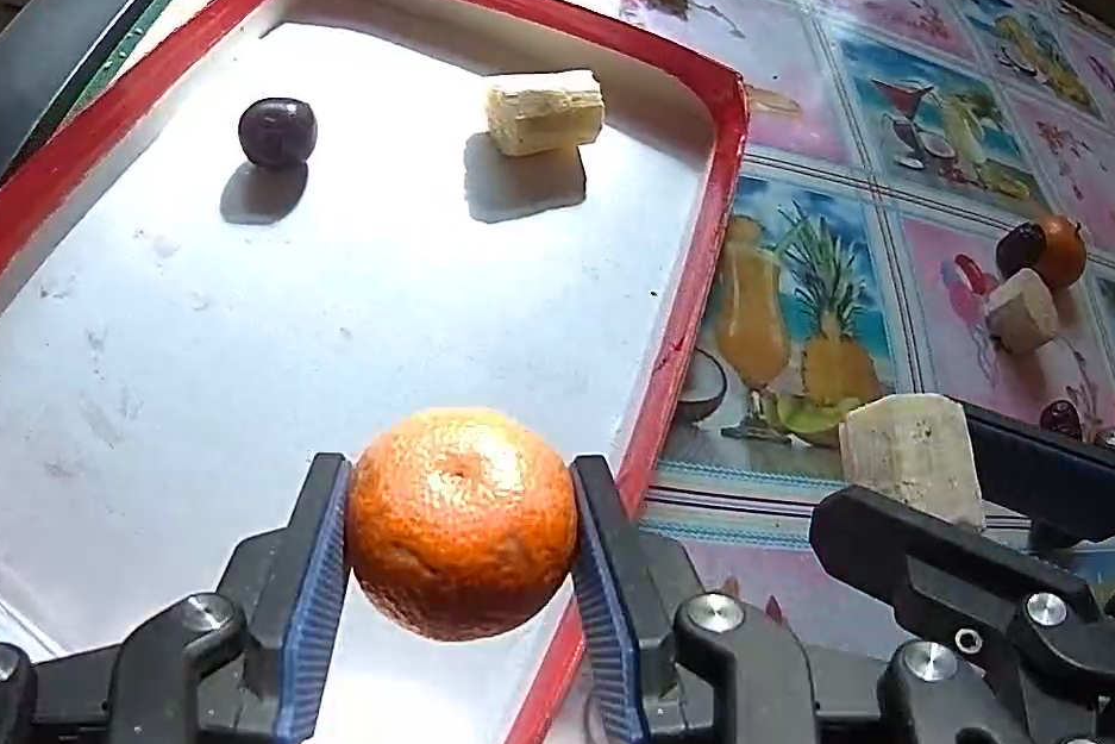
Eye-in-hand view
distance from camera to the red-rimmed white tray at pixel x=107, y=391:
19.2 centimeters
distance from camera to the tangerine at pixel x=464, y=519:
9.6 centimeters
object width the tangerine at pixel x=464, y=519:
3.4 centimeters
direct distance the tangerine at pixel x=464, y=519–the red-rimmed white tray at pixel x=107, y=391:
13.9 centimeters
